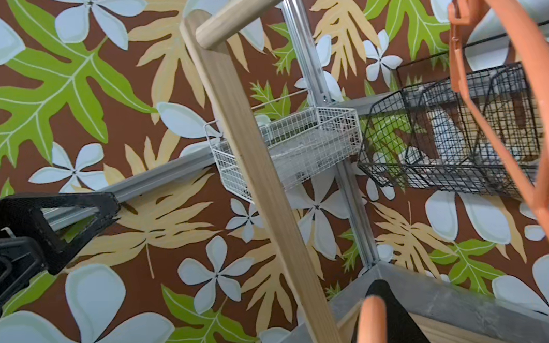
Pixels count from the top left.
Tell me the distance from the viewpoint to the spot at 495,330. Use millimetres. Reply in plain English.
Looking through the camera, the spot at 495,330 is about 524 millimetres away.
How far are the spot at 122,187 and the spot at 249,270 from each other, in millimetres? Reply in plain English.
As the crow flies, the spot at 122,187 to the spot at 249,270 is 301 millimetres.
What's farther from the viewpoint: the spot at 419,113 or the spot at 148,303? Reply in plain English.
Of the spot at 419,113 and the spot at 148,303, the more remote from the camera is the spot at 148,303.
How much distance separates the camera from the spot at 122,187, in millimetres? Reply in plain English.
The spot at 122,187 sits 657 millimetres from the camera.
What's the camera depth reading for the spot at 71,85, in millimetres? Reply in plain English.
The spot at 71,85 sits 654 millimetres from the camera.
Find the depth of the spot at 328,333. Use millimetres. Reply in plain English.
The camera sees the spot at 328,333 at a depth of 595 millimetres.
